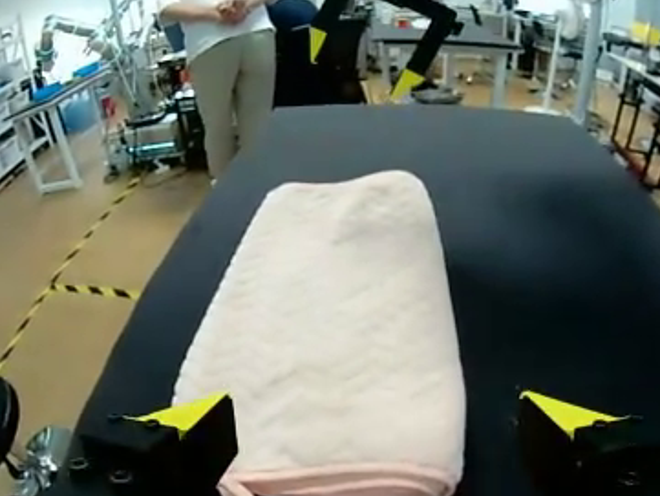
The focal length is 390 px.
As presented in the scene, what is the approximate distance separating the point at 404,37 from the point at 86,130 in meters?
3.56

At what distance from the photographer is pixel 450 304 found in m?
0.32

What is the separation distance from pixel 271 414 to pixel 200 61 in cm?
144.9

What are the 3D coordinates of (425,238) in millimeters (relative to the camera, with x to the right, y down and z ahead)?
(95, -9, 380)

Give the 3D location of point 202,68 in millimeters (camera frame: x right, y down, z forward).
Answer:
(-519, -702, 1359)

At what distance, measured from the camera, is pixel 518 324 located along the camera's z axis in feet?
1.02

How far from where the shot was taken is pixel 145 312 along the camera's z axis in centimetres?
36.2

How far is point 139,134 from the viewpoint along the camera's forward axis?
2.27 metres

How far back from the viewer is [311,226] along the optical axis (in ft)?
1.35

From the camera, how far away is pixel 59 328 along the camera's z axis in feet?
4.44

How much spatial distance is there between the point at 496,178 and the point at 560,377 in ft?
1.07

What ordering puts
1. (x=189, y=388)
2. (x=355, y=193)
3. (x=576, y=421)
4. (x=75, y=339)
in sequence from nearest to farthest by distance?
1. (x=576, y=421)
2. (x=189, y=388)
3. (x=355, y=193)
4. (x=75, y=339)

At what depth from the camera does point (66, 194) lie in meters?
2.31

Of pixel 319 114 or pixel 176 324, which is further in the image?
pixel 319 114

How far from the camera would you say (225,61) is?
134.6 centimetres

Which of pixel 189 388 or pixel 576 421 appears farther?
pixel 189 388

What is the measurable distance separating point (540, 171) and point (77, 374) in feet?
5.06

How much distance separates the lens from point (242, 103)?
1544 mm

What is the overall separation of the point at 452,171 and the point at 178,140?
213.0cm

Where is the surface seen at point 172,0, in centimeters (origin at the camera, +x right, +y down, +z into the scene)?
(-62.3, -92.9, 116.9)

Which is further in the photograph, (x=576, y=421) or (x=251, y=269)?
(x=251, y=269)

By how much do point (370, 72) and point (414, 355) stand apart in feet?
11.54

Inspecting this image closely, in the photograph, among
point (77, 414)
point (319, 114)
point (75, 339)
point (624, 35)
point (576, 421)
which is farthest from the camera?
point (624, 35)
